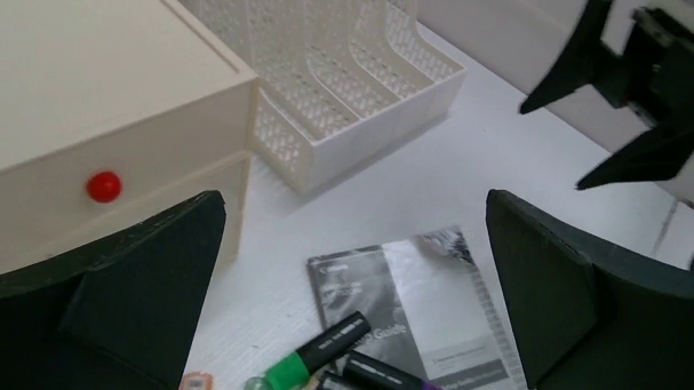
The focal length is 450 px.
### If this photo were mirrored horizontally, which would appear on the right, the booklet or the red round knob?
The red round knob.

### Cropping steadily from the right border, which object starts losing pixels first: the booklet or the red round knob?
The booklet.

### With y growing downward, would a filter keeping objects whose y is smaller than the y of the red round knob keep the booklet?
No.

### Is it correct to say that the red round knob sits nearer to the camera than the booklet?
Yes.

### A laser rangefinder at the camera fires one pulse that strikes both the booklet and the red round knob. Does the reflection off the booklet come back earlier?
No.

